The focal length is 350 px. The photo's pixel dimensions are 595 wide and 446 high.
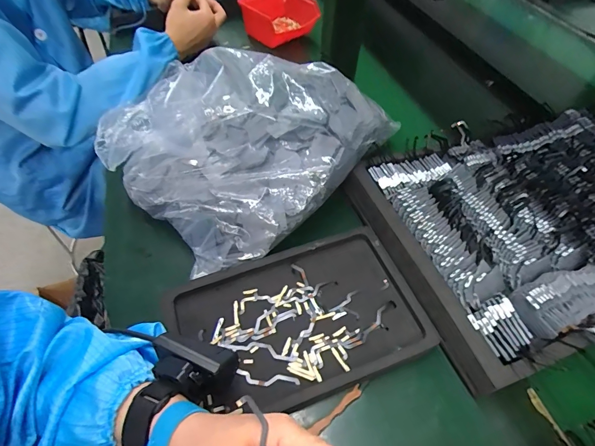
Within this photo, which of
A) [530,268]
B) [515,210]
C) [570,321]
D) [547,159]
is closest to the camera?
[570,321]

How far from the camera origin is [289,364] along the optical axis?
345 millimetres

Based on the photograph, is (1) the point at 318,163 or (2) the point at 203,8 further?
(2) the point at 203,8

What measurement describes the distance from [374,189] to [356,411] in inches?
9.81

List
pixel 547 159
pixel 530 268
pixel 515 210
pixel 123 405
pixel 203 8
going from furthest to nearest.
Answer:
pixel 203 8
pixel 547 159
pixel 515 210
pixel 530 268
pixel 123 405

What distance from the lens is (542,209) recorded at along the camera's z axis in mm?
429

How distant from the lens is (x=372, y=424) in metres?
0.325

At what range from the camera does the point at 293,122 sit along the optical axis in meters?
0.448

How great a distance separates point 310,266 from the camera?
1.359ft

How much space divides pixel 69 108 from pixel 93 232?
53.7 cm

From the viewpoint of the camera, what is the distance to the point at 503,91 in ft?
2.860

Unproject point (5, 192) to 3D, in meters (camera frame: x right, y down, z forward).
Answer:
(-0.663, -0.070, 0.801)

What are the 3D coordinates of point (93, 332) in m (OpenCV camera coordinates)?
(-0.177, 0.094, 0.304)

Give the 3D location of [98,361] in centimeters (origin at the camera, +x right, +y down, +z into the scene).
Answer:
(-16.5, 11.5, 29.2)

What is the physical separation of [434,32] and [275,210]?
0.554 metres

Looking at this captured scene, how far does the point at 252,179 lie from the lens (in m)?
0.429

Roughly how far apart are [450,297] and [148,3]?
1377mm

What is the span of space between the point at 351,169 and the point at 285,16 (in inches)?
34.25

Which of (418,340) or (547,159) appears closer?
(418,340)

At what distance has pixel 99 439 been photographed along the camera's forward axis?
26.2 cm

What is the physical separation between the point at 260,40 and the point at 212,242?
32.65 inches

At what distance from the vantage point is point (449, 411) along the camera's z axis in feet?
1.082

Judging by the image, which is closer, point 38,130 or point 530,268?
point 530,268
